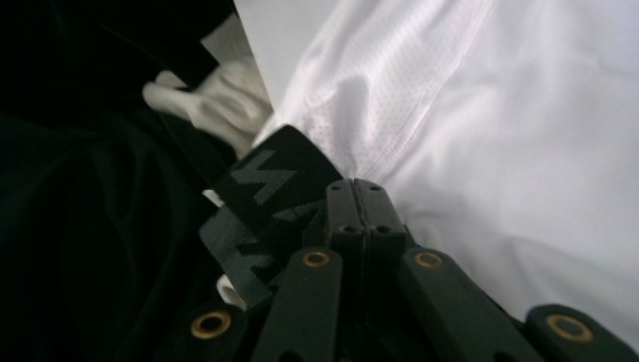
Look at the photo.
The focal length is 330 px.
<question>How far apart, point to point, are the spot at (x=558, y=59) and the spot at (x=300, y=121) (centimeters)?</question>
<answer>I get 10.1 cm.</answer>
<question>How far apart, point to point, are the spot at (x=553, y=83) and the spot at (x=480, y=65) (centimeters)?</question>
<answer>I get 2.5 cm.</answer>
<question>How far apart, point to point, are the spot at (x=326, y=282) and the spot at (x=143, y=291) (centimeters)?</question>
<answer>I get 23.2 cm.</answer>
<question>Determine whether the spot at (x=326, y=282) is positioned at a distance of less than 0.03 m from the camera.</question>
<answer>No.</answer>
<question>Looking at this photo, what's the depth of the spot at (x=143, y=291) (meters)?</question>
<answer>Its depth is about 0.244 m.</answer>
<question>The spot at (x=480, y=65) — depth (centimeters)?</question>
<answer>The camera is 11.7 cm from the spot at (x=480, y=65).</answer>
